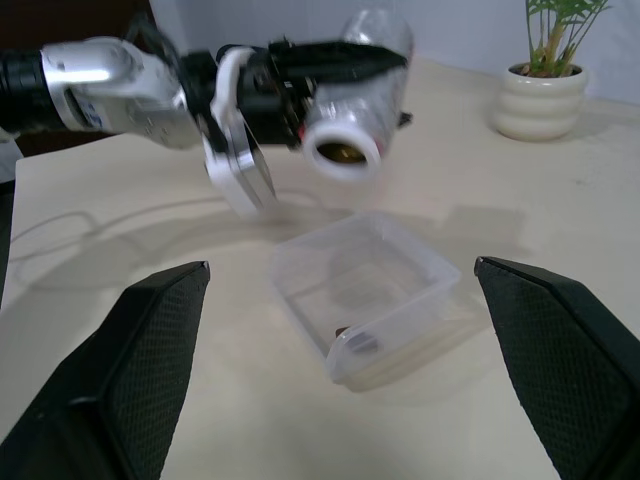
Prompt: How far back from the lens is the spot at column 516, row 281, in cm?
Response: The estimated depth of the spot at column 516, row 281 from the camera is 8.5 centimetres.

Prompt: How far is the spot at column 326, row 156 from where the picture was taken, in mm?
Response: The camera is separated from the spot at column 326, row 156 by 223 millimetres.

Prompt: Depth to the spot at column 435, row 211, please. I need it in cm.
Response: The camera is separated from the spot at column 435, row 211 by 38.2 centimetres.

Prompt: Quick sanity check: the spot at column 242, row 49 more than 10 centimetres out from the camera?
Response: Yes.

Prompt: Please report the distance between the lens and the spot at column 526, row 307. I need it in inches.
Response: The distance between the lens and the spot at column 526, row 307 is 3.2 inches.

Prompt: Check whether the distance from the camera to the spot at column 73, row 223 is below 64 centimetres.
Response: Yes.

